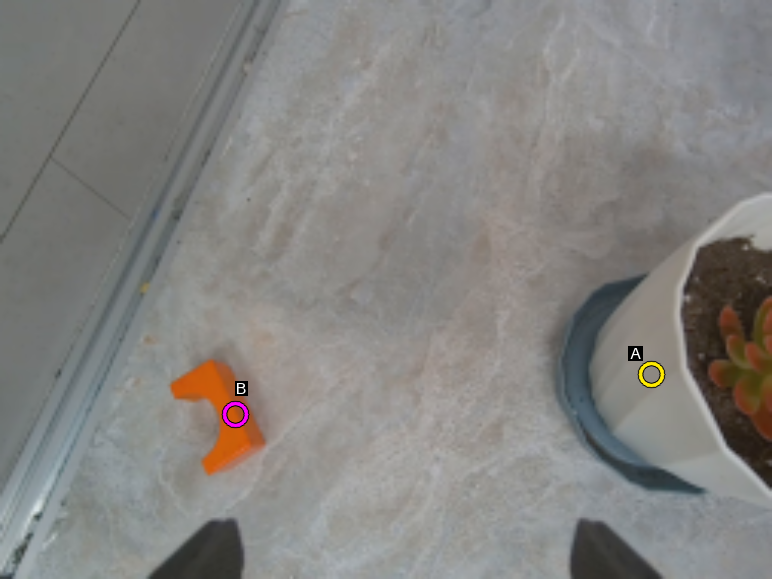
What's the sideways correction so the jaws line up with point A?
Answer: right 11.2cm
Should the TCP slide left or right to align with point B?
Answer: left
